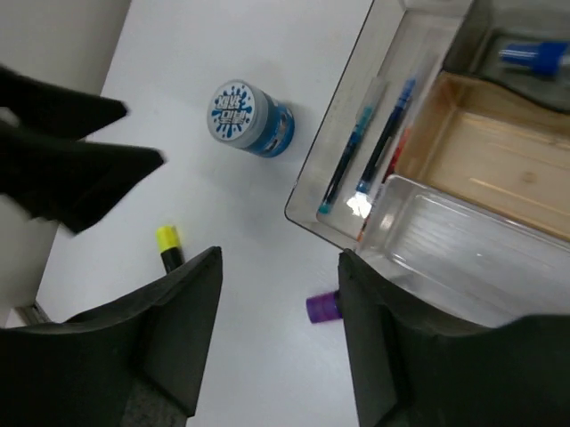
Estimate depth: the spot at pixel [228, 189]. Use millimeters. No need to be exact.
The spot at pixel [228, 189] is at a depth of 426 mm.
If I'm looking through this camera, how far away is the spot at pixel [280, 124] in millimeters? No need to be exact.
Along the camera's viewing axis, the spot at pixel [280, 124] is 360 mm out.
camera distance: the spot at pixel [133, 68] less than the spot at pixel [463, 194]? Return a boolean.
False
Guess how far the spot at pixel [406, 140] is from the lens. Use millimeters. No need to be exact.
The z-distance from the camera to the spot at pixel [406, 140] is 258 mm.
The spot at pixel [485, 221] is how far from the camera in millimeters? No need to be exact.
Relative to the camera, the spot at pixel [485, 221] sits at a depth of 282 mm.
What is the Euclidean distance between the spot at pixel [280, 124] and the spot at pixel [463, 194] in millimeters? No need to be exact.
Going straight from the spot at pixel [280, 124] to the spot at pixel [463, 194] covers 186 mm.
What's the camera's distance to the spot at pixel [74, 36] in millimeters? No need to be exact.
In this image, the depth of the spot at pixel [74, 36] is roughly 566 mm.
